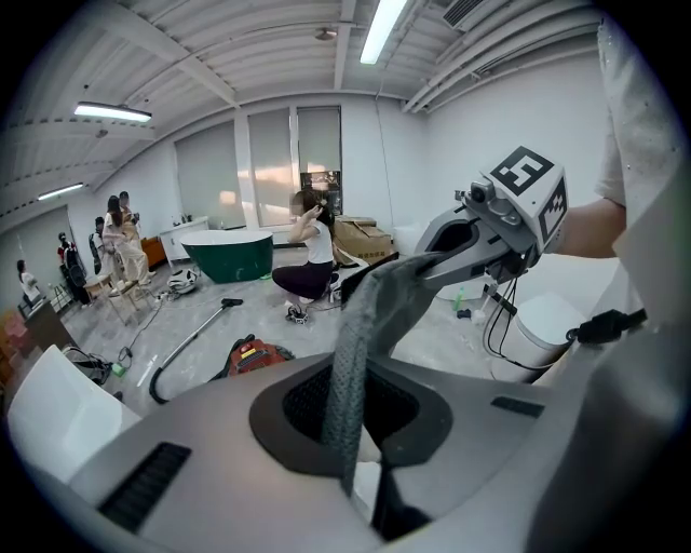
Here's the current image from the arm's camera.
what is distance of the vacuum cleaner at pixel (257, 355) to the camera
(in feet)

1.7 ft.

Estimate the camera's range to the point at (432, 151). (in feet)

7.5 ft.

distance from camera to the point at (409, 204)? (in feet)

9.5 ft.

